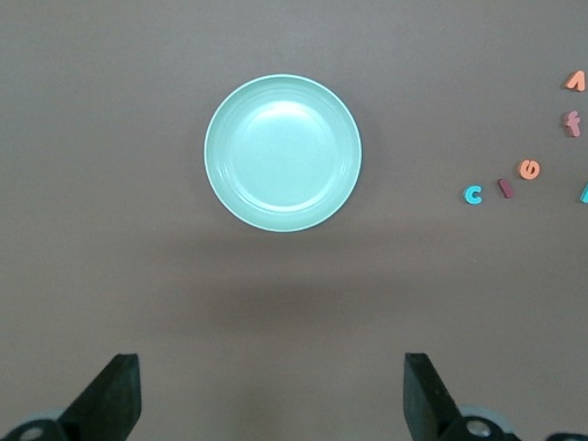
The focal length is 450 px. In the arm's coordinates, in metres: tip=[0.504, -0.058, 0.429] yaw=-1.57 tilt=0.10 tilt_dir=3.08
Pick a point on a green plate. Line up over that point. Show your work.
Green plate: at (283, 148)
Going straight down, the gripper lands at: (295, 181)
Error right in the picture ≈ -0.014 m
Error up in the picture ≈ 0.043 m
Picture right, in the arm's axes = (cos(yaw), sin(yaw)) = (cos(-1.57), sin(-1.57)) = (0.001, -1.000)
Picture up, in the arm's axes = (-sin(yaw), cos(yaw)) = (1.000, 0.001)
Move = error right × picture right + error up × picture up = -0.014 × (0.001, -1.000) + 0.043 × (1.000, 0.001) = (0.043, 0.014) m
Target = tip + move = (0.504, -0.058) + (0.043, 0.014) = (0.547, -0.044) m
Length of the move = √(0.043² + 0.014²) = 0.045 m
Lined up already (within 0.02 m)? 0.045 ≥ 0.02, so no
